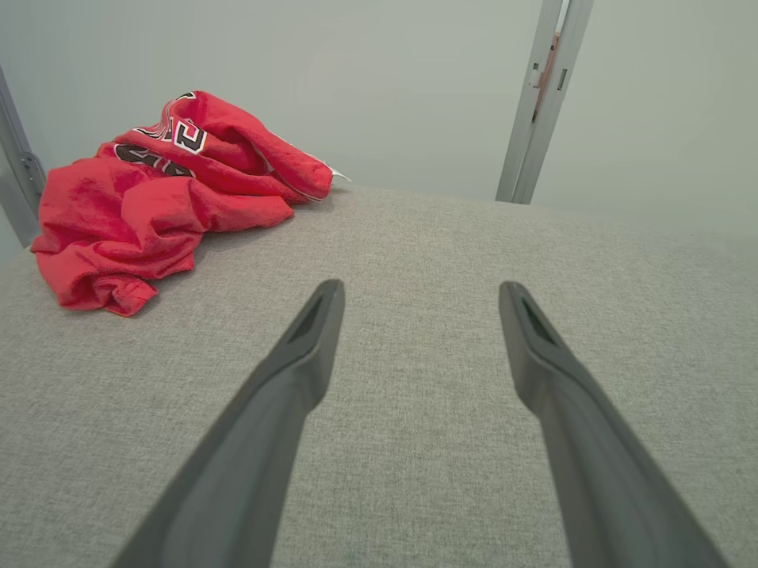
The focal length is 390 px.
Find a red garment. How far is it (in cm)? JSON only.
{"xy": [133, 216], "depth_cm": 25.5}
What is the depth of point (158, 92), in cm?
70.6
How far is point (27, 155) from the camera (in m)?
0.750
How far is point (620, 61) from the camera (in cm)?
64.5
